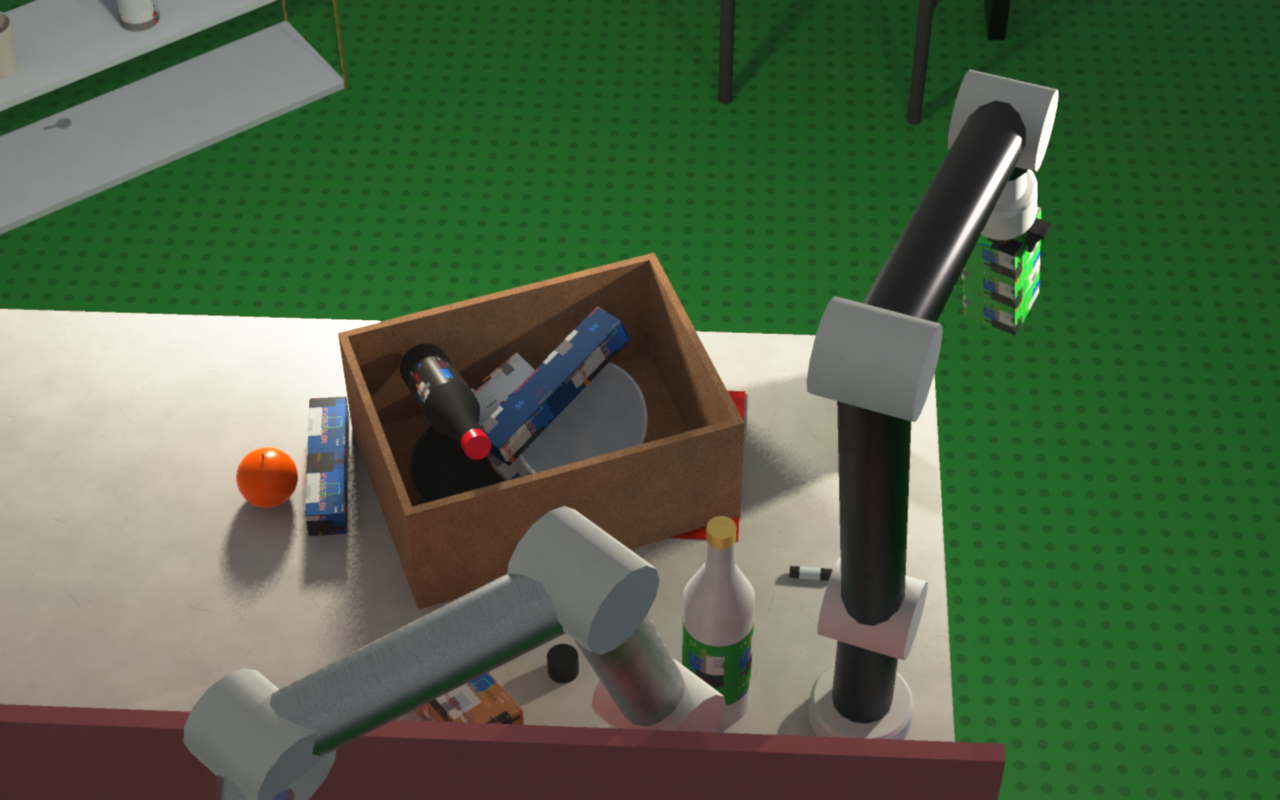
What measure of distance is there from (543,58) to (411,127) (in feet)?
1.100

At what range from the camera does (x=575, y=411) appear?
2606mm

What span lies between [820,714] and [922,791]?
29.7cm

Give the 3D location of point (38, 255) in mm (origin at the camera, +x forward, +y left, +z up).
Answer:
(4116, 1129, 271)

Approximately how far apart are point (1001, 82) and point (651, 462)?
0.586 meters

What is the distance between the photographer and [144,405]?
275.4 centimetres

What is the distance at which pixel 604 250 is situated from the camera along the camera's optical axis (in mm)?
4117

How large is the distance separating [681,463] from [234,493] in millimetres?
559

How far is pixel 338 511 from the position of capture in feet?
8.477

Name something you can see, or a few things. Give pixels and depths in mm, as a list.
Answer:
- battery [810, 573]: 2550 mm
- box [554, 385]: 2522 mm

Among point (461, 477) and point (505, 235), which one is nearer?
point (461, 477)

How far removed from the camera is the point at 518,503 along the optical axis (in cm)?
246.1

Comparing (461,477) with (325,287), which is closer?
(461,477)

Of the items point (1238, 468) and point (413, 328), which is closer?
point (413, 328)

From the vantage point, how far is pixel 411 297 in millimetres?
4035

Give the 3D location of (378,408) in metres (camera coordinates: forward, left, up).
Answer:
(2.702, 0.322, -0.010)

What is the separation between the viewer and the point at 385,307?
13.180 ft

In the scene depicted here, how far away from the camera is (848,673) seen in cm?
232.8
